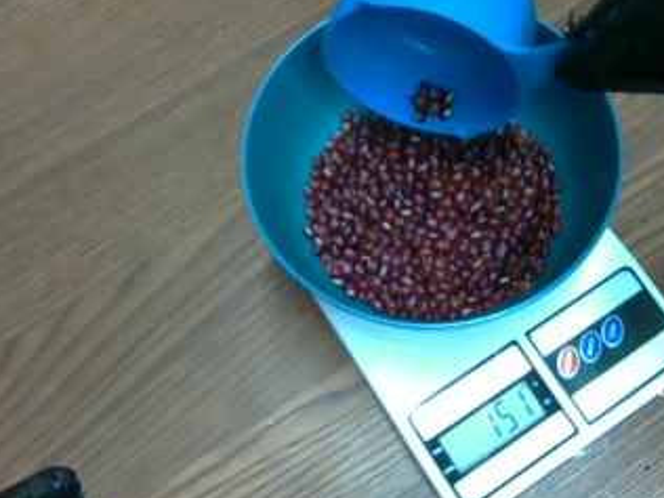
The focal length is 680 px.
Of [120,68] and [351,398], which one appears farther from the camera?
[120,68]

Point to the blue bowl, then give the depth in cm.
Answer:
[278, 181], 33.6 cm

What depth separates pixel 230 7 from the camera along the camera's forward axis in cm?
47.9

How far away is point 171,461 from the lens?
366mm

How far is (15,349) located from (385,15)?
0.923 feet

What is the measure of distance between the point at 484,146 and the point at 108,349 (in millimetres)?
234

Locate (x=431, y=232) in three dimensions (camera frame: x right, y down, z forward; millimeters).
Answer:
(49, -8, 331)

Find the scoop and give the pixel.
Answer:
(421, 32)

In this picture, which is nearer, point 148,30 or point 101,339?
point 101,339

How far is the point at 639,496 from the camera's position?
320 millimetres

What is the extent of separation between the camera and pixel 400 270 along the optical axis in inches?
12.90

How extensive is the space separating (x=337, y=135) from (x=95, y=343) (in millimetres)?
178

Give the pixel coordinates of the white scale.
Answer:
(602, 351)

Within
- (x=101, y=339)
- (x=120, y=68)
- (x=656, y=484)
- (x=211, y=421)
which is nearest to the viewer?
(x=656, y=484)

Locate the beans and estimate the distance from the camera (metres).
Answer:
(431, 225), 0.332 metres

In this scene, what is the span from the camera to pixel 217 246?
0.410 metres

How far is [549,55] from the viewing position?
24.1 centimetres

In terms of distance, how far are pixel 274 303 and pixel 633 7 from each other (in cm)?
25.2

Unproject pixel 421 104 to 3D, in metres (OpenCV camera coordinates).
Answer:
(0.041, -0.065, 0.306)

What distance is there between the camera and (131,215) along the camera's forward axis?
0.427m

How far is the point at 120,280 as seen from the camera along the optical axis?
1.349 feet
